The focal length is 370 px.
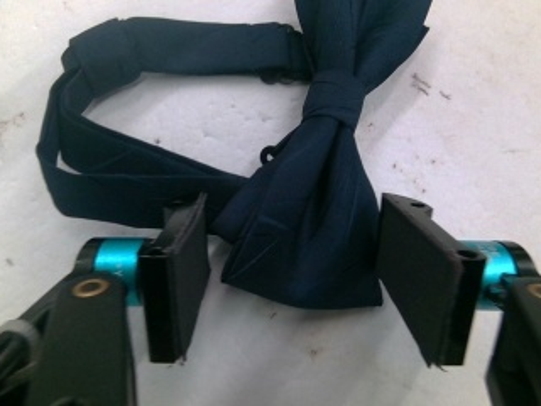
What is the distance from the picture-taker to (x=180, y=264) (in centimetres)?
7.0

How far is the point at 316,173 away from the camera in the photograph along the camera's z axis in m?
0.090

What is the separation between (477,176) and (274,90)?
0.248 feet

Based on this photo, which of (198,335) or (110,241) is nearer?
(110,241)

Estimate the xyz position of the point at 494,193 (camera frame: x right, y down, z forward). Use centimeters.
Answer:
(7.5, -0.3, 12.6)

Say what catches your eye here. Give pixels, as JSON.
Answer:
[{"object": "navy bow tie", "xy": [311, 203]}]

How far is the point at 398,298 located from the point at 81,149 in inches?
3.32

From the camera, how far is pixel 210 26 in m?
0.123

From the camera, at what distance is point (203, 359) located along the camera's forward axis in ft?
0.328

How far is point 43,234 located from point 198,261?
0.183ft

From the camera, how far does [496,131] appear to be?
134 mm

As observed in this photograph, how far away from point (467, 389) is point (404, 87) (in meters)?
0.100

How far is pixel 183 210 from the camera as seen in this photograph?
0.280ft

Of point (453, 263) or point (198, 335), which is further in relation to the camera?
point (198, 335)

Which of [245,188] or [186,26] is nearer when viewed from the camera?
[245,188]

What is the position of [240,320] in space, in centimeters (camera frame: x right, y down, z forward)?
(-0.9, 3.3, 10.4)

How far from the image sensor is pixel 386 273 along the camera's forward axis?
89 mm

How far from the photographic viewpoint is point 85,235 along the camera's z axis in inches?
4.17
